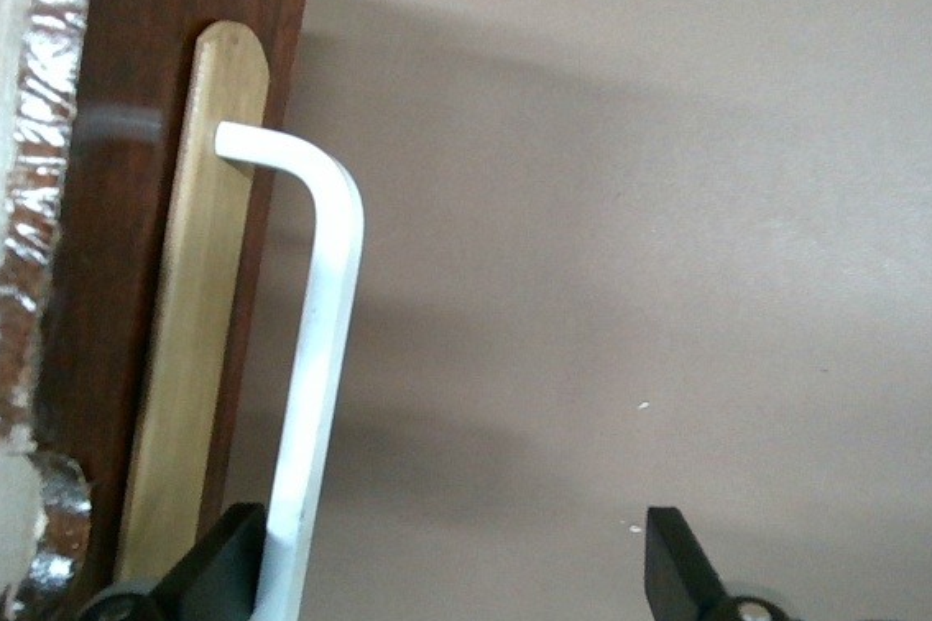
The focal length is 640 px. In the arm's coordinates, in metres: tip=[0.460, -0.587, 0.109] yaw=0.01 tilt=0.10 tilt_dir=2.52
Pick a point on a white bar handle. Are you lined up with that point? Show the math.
White bar handle: pixel (239, 143)
Spot straight below the gripper: (498, 431)
Gap right in the picture ≈ -0.041 m
Gap up in the picture ≈ 0.097 m
Picture right, in the arm's axes = (cos(yaw), sin(yaw)) = (cos(0.01), sin(0.01)) = (1.000, 0.010)
Picture up, in the arm's axes = (-sin(yaw), cos(yaw)) = (-0.010, 1.000)
Move = gap right × picture right + gap up × picture up = -0.041 × (1.000, 0.010) + 0.097 × (-0.010, 1.000) = (-0.042, 0.097) m
Goal = tip + move = (0.460, -0.587) + (-0.042, 0.097) = (0.418, -0.490) m
Length of the move = √((-0.042)² + 0.097²) = 0.106 m
Lined up (within 0.02 m)? 0.106 ≥ 0.02, so no
